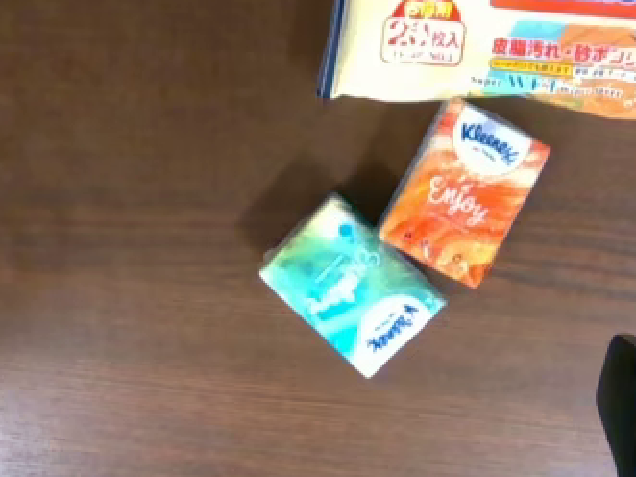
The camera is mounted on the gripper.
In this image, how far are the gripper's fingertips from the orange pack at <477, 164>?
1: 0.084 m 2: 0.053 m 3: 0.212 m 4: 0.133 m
3: 0.212 m
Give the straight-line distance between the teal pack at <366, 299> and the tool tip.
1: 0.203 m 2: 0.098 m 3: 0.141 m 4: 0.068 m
1: 0.203 m
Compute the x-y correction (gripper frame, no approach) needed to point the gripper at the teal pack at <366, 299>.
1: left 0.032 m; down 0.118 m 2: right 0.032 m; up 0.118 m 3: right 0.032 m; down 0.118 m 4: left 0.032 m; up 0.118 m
3: right 0.032 m; down 0.118 m
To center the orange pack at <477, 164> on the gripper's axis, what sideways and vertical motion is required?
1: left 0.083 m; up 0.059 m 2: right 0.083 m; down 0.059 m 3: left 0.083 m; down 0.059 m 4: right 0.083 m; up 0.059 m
2: right 0.083 m; down 0.059 m
